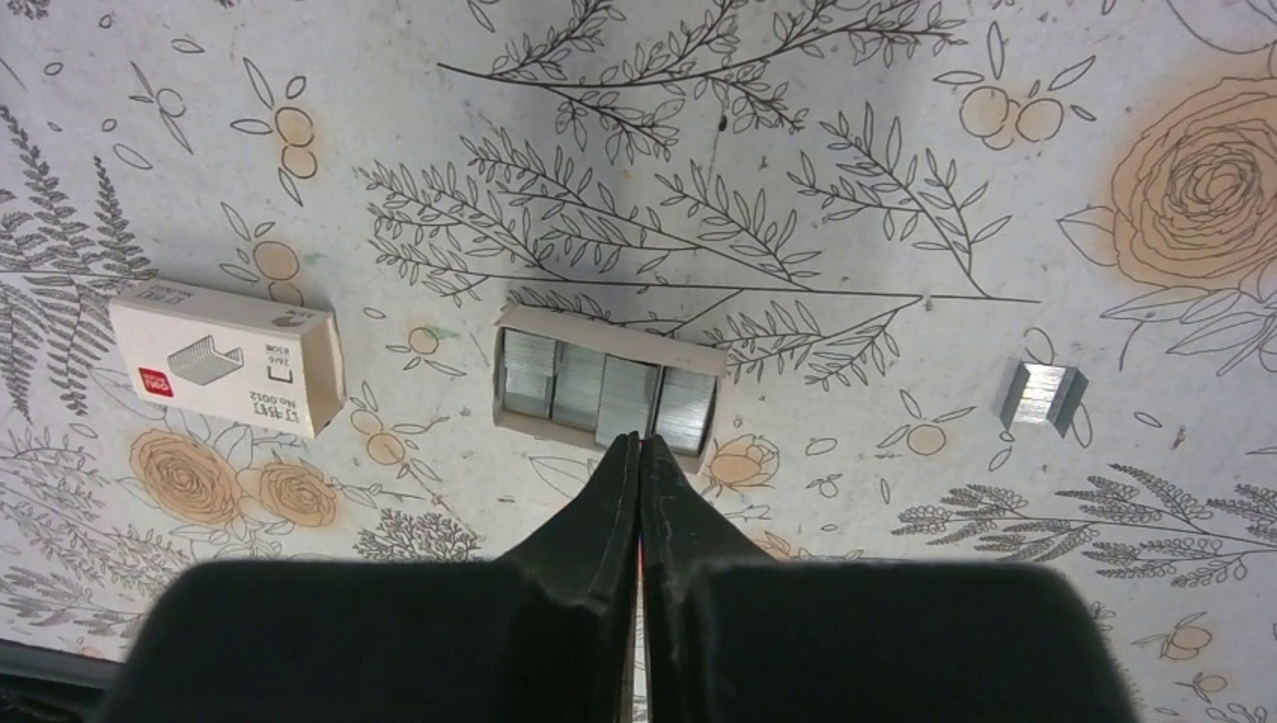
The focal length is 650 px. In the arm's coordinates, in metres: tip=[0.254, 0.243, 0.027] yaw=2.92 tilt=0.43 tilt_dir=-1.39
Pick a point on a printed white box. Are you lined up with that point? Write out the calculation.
Printed white box: at (232, 357)
Going straight down, the gripper lands at: (651, 416)
Offset right in the image ≈ -0.108 m
Offset up in the image ≈ 0.012 m
Image right, in the arm's axes = (cos(yaw), sin(yaw)) = (cos(2.92), sin(2.92)) = (-0.976, 0.220)
Image up, in the arm's axes = (-sin(yaw), cos(yaw)) = (-0.220, -0.976)
Move = offset right * image right + offset up * image up = -0.108 * (-0.976, 0.220) + 0.012 * (-0.220, -0.976) = (0.103, -0.035) m
Target = tip + move = (0.254, 0.243) + (0.103, -0.035) = (0.357, 0.208) m
Length of the move = sqrt(0.103^2 + (-0.035)^2) = 0.109 m
Lined up (within 0.02 m)? 0.109 >= 0.02, so no
